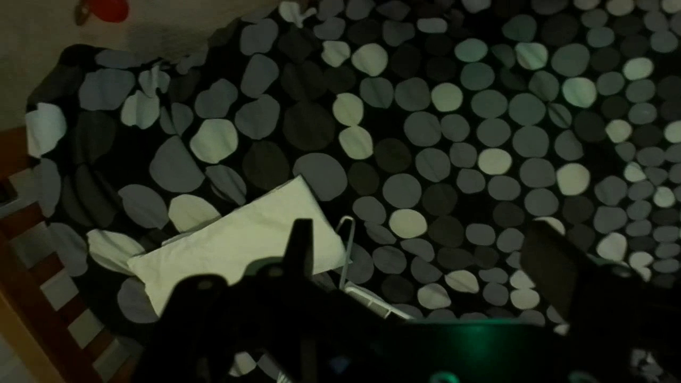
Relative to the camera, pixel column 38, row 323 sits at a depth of 677 millimetres.
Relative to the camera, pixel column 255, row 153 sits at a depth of 638 millimetres.
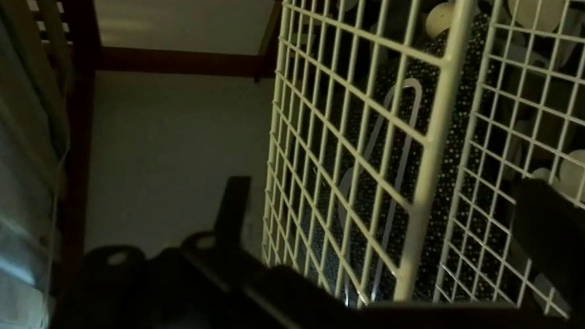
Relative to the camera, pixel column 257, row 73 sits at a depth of 1696 millimetres.
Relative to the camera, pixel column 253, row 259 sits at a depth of 107 millimetres.
